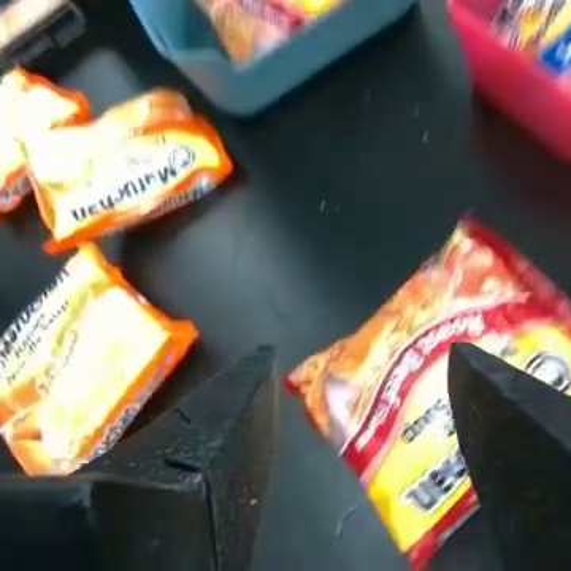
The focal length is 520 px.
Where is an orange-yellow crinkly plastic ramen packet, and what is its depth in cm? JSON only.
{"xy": [88, 351], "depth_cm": 31.2}
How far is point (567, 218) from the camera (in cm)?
29.4
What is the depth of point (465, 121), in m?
0.34
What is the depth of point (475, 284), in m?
0.26
